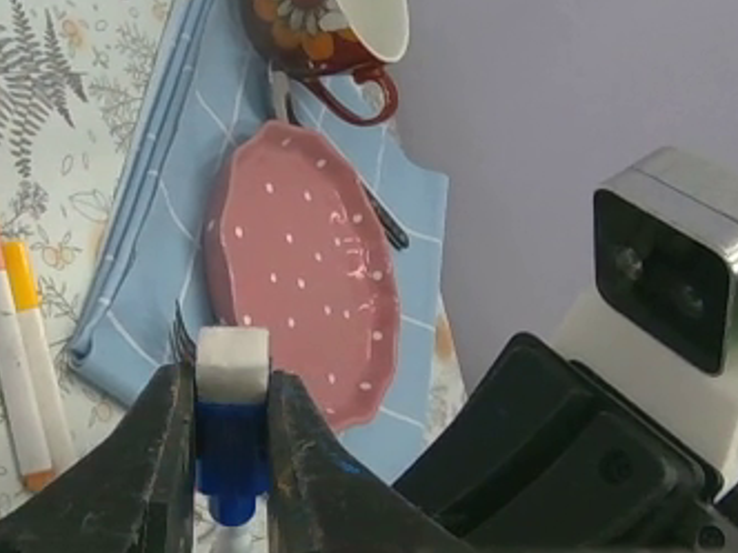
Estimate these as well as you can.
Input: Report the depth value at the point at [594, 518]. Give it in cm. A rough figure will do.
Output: That's 20cm.
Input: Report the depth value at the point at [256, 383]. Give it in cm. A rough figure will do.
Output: That's 13cm.
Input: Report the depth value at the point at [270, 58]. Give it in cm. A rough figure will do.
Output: That's 57cm.
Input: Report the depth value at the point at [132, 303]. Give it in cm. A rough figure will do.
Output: That's 41cm.
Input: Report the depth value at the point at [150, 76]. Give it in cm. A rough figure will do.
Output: That's 48cm.
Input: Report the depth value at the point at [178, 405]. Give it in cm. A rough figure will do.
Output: That's 12cm.
